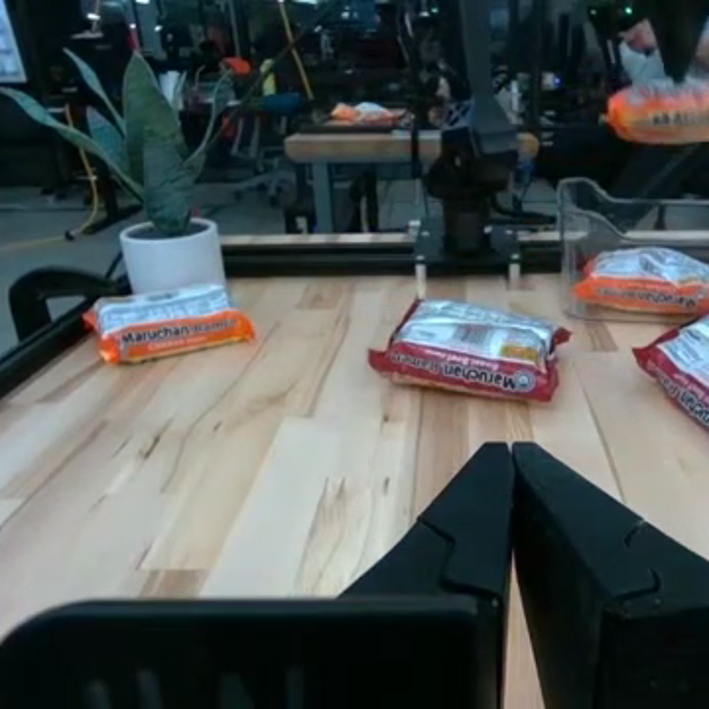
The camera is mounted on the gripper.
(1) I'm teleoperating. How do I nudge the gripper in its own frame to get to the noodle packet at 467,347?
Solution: right 0.1 in, down 4.1 in, forward 14.9 in
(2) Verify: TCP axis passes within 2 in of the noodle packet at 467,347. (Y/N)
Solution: N
